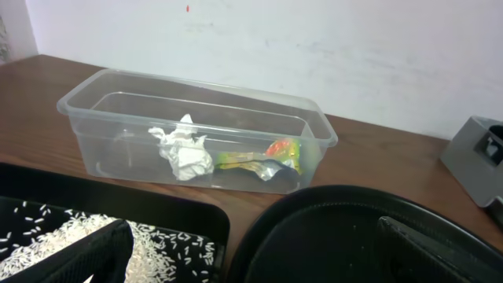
Determine how far the end effector tips are from the crumpled white tissue scrap at (185, 149).
1) 47.4 cm 2) 21.7 cm
Answer: 2)
In a straight line, how far is the small yellow-green wrapper at (259, 160) from the fingertips?
1) 46.8 cm 2) 22.0 cm
Answer: 2)
